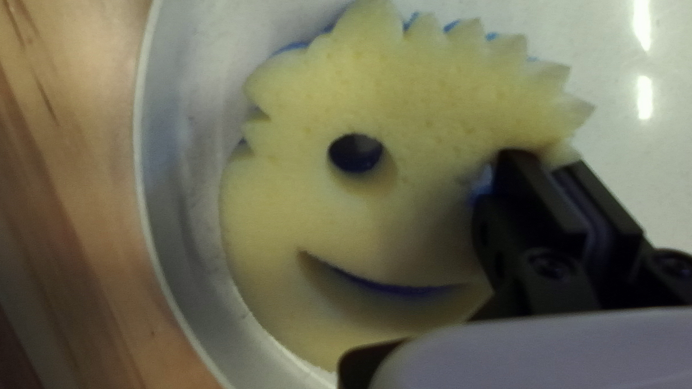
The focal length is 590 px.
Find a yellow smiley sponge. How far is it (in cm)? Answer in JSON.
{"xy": [395, 101], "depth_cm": 14.5}
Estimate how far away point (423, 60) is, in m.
0.140
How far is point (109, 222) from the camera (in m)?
0.198
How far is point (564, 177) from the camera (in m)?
0.136
